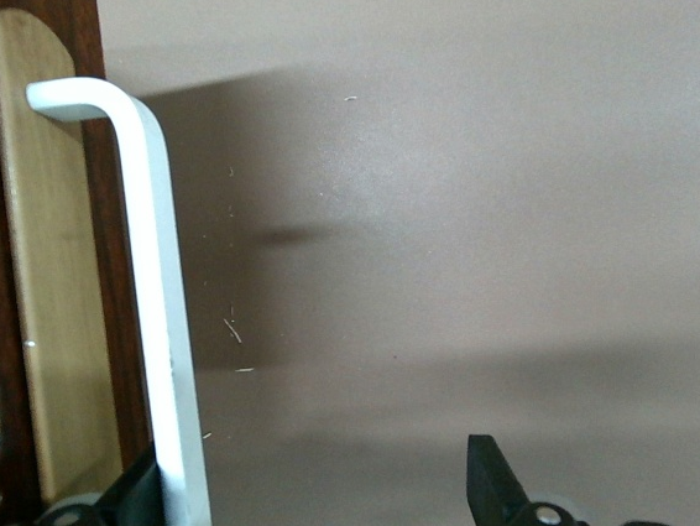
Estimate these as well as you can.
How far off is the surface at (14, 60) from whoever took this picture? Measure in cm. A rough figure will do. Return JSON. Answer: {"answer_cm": 13}
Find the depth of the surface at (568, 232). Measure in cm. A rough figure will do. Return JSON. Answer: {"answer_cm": 25}
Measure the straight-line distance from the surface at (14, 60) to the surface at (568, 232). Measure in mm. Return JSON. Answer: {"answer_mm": 240}
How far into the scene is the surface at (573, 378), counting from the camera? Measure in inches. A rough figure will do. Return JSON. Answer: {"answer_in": 10}
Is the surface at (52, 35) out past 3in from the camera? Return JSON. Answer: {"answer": true}
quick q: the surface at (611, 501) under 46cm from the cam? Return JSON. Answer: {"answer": true}
